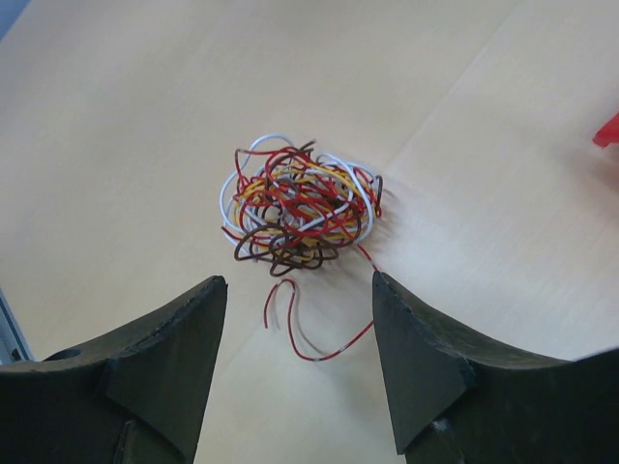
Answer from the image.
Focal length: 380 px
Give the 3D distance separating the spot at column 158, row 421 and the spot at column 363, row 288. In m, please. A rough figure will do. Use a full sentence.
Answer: The distance from the spot at column 158, row 421 to the spot at column 363, row 288 is 0.14 m.
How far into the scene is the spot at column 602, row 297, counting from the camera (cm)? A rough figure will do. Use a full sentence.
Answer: From the lens, the spot at column 602, row 297 is about 17 cm away.
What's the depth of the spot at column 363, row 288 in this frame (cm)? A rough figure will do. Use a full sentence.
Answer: Looking through the camera, the spot at column 363, row 288 is about 21 cm away.
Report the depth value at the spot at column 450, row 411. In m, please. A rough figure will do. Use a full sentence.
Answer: The distance from the camera to the spot at column 450, row 411 is 0.07 m.
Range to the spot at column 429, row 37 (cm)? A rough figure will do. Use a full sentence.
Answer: The spot at column 429, row 37 appears at a camera distance of 23 cm.
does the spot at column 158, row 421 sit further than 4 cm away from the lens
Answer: yep
